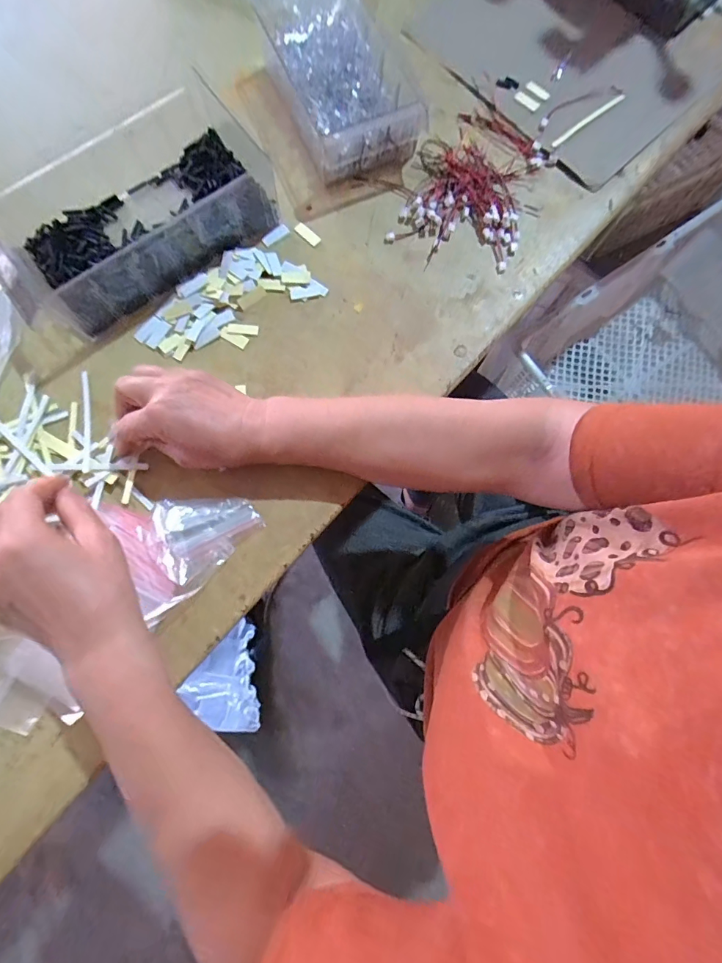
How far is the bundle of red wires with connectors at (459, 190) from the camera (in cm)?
42.8
